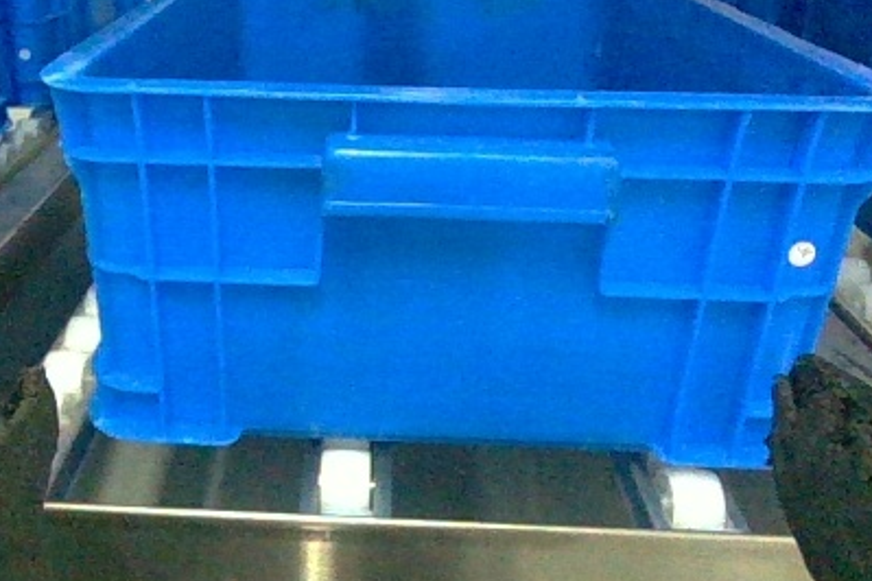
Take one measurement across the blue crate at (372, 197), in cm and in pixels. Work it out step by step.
Real span: about 28.7 cm
Endpoints: (81, 185), (852, 217)
Apparent span = sqrt((852 - 81)^2 + (217 - 185)^2) = 772 px
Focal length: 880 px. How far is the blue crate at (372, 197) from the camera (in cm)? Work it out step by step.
Depth = focal length * real span / apparent span = 880 * 28.7 / 772 = 32.7 cm
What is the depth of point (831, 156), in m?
0.309
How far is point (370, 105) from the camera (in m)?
0.306
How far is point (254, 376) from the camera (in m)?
0.363
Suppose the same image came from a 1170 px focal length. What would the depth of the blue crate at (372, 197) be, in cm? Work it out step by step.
Depth = focal length * real span / apparent span = 1170 * 28.7 / 772 = 43.5 cm
